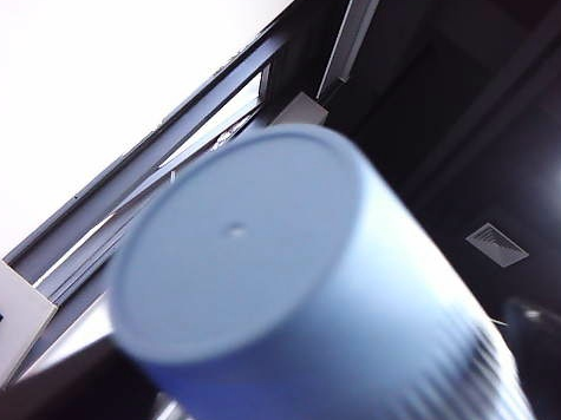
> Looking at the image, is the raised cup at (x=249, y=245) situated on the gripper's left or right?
left
